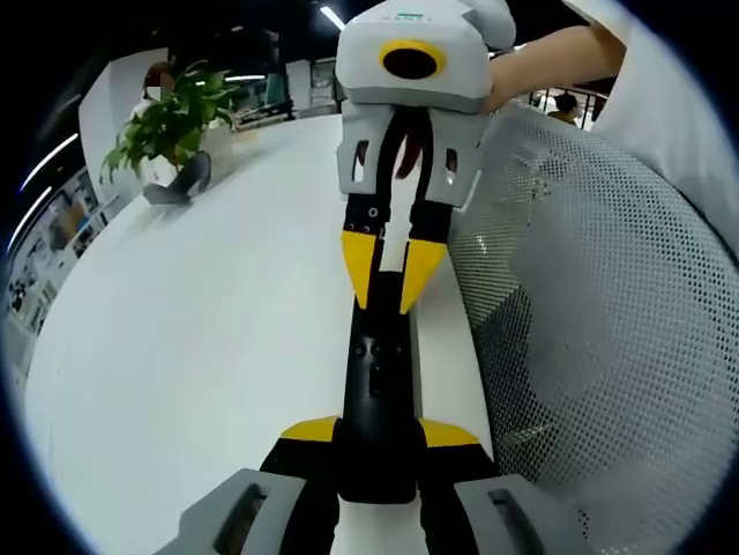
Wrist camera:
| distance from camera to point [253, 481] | 5 centimeters |
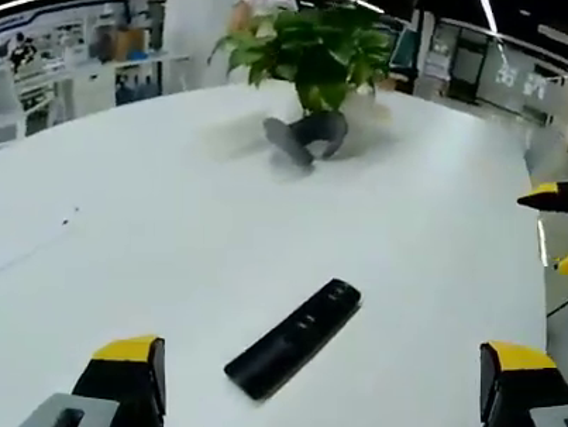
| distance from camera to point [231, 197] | 44 centimeters |
